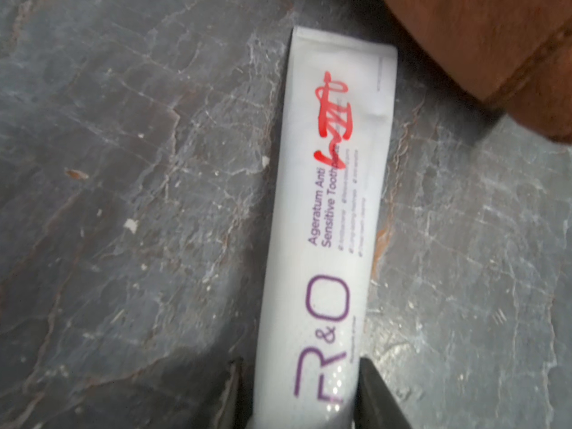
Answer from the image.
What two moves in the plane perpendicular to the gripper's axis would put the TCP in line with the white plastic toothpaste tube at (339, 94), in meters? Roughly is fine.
Go 0.02 meters to the right and 0.07 meters up.

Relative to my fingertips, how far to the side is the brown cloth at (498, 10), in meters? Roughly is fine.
Around 0.07 meters to the right.

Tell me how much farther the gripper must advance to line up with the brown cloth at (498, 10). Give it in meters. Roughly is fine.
Looks like 0.06 meters.

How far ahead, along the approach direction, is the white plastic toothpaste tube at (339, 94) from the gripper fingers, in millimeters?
Looks like 62 millimeters.

